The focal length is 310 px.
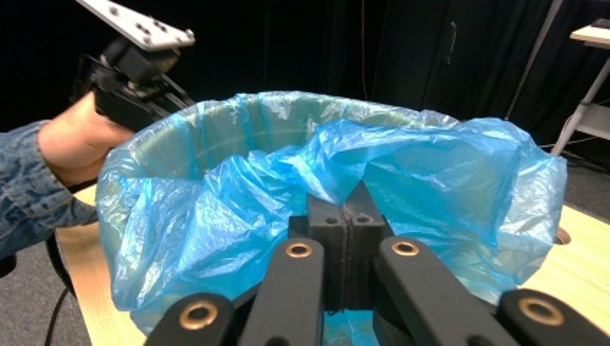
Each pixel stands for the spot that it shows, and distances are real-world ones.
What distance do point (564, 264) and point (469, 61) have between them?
1731 mm

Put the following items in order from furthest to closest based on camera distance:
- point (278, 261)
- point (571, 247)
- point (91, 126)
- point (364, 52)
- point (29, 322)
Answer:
1. point (364, 52)
2. point (29, 322)
3. point (571, 247)
4. point (91, 126)
5. point (278, 261)

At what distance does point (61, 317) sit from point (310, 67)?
4.882 ft

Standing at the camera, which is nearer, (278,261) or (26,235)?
(278,261)

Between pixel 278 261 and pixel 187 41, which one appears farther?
pixel 187 41

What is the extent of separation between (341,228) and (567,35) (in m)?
2.128

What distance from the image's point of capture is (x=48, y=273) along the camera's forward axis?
3.525 feet

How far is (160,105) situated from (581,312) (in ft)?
1.606

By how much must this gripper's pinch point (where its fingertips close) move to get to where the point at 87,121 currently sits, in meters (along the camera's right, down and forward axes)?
(-0.204, -0.052, 0.166)

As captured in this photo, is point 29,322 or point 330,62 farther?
point 330,62

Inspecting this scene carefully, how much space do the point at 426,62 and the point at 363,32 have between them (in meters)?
0.355

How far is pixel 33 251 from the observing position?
1.144 meters

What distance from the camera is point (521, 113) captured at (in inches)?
73.87

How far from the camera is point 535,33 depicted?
5.569 ft

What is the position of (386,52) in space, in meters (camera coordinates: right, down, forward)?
(0.429, -0.629, 1.636)

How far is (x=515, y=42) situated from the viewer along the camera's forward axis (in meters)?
1.773

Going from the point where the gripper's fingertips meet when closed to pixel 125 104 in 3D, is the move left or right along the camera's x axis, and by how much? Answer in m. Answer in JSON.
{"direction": "left", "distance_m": 0.161}

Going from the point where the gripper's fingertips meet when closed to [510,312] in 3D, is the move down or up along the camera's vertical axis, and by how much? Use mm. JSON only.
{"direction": "down", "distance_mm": 17}

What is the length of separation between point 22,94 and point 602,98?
2.503m

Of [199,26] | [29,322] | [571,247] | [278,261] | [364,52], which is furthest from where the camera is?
[364,52]

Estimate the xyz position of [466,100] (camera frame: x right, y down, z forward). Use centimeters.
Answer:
(109.4, -48.8, 209.8)

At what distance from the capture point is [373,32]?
1599mm

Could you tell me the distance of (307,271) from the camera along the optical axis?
0.204 ft

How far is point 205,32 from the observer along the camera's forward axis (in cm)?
126.8

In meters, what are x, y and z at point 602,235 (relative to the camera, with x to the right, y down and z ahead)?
(0.411, 0.087, 0.429)

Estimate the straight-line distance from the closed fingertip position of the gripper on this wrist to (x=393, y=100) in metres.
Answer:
1.758

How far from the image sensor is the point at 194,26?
4.047 ft
